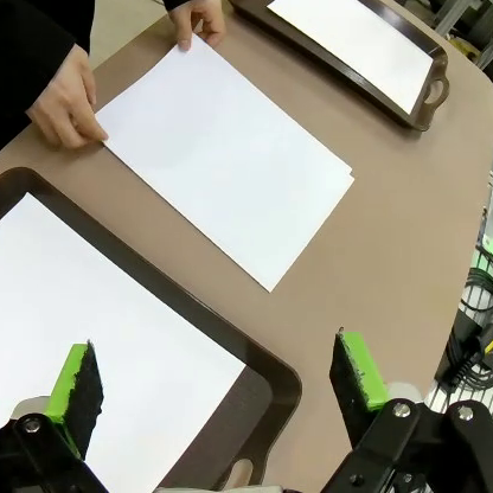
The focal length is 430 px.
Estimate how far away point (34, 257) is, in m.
0.42
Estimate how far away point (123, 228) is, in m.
0.46
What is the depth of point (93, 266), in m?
0.43
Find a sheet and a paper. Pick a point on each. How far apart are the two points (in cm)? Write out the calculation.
Sheet: at (253, 179), depth ≈ 51.8 cm
Paper: at (33, 290), depth ≈ 40.5 cm
Offset across the image ≈ 26.1 cm
Depth offset = 51.8 − 40.5 = 11.3 cm
Distance = √(offset across the image² + depth offset²) = √(26.1² + 11.3²) = 28.4 cm
